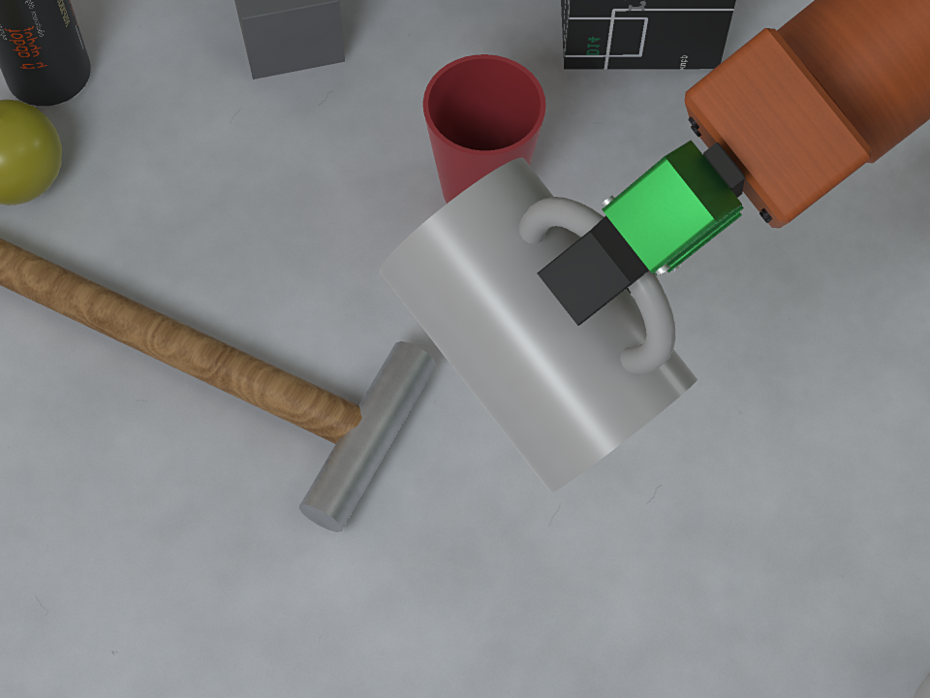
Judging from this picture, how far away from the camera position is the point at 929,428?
0.899m

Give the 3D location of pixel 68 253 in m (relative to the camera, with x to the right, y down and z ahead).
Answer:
(-0.236, -0.057, 0.947)

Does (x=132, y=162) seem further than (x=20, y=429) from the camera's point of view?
Yes

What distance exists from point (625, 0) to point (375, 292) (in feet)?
0.753

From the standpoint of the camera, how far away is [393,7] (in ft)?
3.390

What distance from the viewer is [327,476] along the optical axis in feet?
2.807

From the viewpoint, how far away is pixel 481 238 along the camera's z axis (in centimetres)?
55.4

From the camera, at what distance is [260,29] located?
96.5cm

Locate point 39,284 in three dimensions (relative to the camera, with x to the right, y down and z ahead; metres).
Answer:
(-0.243, -0.037, 0.910)

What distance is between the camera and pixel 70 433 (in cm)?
89.4

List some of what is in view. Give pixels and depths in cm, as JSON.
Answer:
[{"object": "hammer", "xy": [245, 377], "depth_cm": 88.3}]

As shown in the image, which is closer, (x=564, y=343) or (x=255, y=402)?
(x=564, y=343)

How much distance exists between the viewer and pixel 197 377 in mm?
897

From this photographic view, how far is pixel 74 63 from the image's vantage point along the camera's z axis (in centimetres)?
97.3

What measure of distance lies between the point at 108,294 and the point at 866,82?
0.512 metres

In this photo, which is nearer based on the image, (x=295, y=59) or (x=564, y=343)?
(x=564, y=343)

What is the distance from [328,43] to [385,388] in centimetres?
24.4

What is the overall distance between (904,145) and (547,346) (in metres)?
0.514
